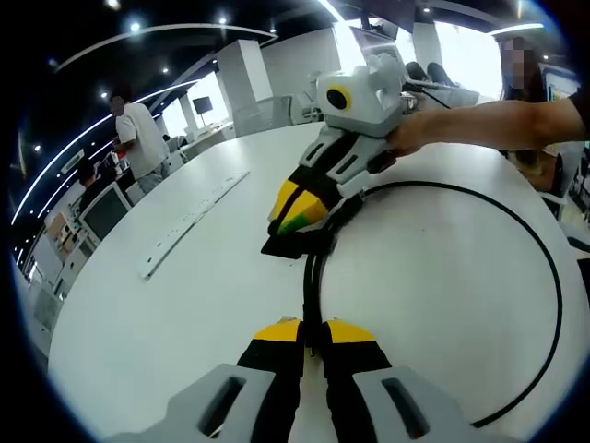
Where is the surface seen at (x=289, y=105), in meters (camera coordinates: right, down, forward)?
(-0.257, -1.503, 2.048)

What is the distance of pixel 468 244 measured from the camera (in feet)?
0.450

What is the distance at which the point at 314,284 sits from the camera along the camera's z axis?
14.8cm

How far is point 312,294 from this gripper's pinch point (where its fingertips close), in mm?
17

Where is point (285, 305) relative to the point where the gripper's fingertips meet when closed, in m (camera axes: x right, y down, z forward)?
(-0.017, 0.009, 0.018)

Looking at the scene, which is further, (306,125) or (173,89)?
(173,89)

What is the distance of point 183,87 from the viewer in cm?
351.6

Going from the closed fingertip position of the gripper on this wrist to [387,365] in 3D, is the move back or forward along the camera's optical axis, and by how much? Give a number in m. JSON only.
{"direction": "back", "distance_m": 0.066}

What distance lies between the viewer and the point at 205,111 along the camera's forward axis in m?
2.561

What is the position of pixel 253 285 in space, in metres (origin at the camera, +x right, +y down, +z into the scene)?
(-0.051, 0.051, 0.163)

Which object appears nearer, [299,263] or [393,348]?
[393,348]

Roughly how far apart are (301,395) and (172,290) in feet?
0.593

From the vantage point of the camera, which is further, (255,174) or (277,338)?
(255,174)

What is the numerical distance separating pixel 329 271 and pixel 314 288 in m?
0.021

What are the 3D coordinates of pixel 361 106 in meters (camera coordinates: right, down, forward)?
(0.044, -0.104, 0.139)

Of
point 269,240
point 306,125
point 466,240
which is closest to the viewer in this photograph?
point 466,240

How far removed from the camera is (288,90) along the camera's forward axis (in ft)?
11.557

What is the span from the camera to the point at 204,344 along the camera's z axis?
123 millimetres

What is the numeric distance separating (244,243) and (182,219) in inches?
7.26

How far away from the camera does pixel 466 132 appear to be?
0.157 meters

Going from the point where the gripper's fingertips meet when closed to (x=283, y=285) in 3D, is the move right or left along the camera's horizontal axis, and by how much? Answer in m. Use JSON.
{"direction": "left", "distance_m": 0.020}

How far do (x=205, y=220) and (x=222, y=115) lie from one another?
17.085ft

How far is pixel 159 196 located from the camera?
0.494 meters

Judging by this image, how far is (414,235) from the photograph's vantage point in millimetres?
164

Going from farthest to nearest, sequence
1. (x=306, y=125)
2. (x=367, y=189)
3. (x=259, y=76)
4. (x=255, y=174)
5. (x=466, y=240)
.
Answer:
(x=259, y=76) → (x=306, y=125) → (x=255, y=174) → (x=367, y=189) → (x=466, y=240)

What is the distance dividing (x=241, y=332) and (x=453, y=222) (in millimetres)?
220

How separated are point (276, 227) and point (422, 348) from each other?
160 mm
